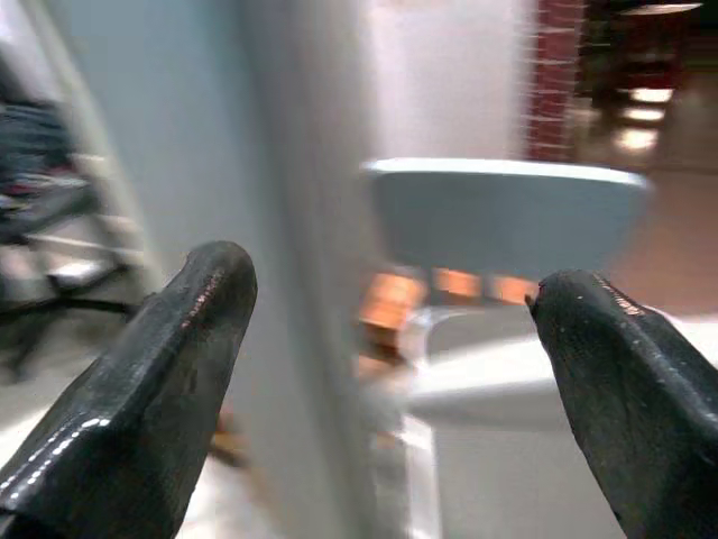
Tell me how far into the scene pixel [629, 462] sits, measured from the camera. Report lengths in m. 0.070 metres
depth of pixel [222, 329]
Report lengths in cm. 8.3 centimetres
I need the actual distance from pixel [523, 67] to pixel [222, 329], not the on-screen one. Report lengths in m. 0.875 metres
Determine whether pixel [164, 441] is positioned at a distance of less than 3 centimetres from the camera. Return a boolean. false
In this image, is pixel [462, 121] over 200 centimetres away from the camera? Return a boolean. false
